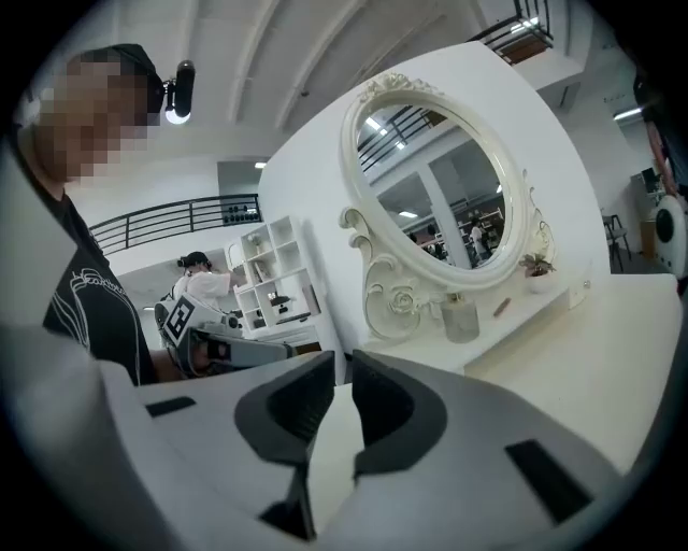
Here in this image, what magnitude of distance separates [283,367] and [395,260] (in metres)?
0.307

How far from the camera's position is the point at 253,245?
180.2 cm

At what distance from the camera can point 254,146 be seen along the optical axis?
11.398ft

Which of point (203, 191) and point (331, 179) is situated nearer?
point (331, 179)

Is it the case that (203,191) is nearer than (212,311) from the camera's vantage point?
No

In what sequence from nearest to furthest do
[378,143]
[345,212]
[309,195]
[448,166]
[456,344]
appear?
[456,344] < [345,212] < [309,195] < [448,166] < [378,143]

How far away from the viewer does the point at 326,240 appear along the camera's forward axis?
1.771m

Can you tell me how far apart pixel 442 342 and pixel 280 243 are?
1811 mm

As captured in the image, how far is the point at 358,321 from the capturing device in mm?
1628

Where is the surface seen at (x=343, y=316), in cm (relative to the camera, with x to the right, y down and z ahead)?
(-0.3, 50.6, 182.0)

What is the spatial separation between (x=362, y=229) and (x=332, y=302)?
166.0cm

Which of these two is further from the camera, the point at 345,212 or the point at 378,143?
the point at 378,143

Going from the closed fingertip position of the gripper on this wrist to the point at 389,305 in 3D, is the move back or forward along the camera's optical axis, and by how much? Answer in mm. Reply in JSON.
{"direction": "forward", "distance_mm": 230}

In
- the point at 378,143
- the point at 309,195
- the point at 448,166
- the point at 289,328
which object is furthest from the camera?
the point at 378,143

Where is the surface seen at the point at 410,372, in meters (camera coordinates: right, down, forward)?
(0.034, 0.051, 0.072)

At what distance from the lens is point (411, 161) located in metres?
2.401

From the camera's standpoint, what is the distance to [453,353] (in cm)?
23.3

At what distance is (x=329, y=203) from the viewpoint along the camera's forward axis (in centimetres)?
160.0

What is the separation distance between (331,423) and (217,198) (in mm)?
4453

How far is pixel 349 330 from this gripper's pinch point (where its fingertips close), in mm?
1784

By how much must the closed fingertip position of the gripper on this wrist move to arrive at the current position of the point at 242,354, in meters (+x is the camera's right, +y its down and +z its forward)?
(-0.112, 0.043, 0.054)

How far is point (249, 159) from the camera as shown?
11.614 ft

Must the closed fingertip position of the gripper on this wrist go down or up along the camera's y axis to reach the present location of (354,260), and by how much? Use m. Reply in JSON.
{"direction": "up", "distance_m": 0.165}

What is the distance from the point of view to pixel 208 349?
163mm

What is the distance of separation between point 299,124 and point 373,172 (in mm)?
3366

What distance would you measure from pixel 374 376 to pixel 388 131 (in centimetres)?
384.2

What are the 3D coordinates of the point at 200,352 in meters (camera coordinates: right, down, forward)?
(-0.188, 0.104, 0.158)
